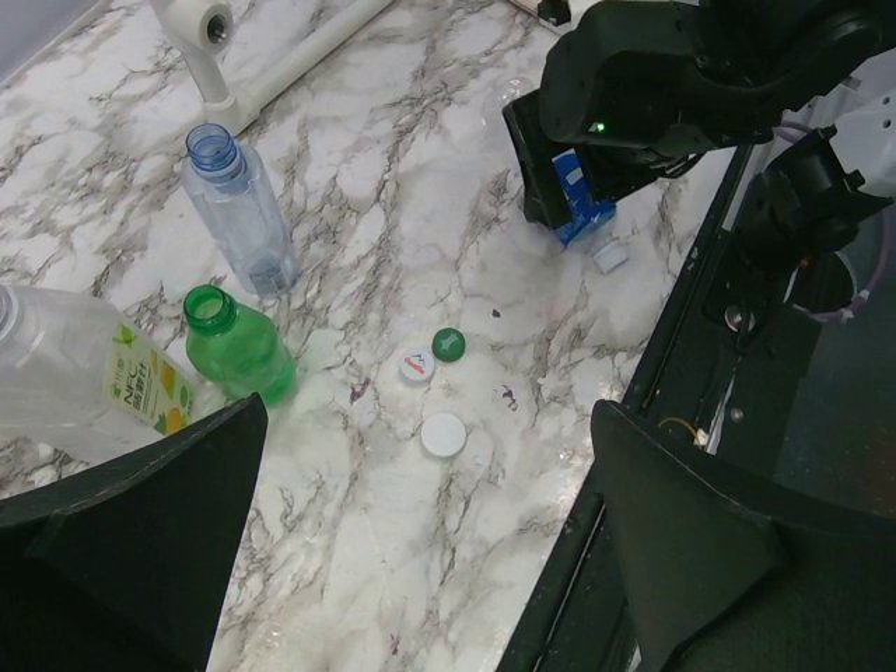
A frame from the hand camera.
Determine where the bottle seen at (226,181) lies with respect to the gripper's fingertips, reporting x, y, z in cm with camera axes x forward, y right, z down.
(21.5, -14.5, -12.7)
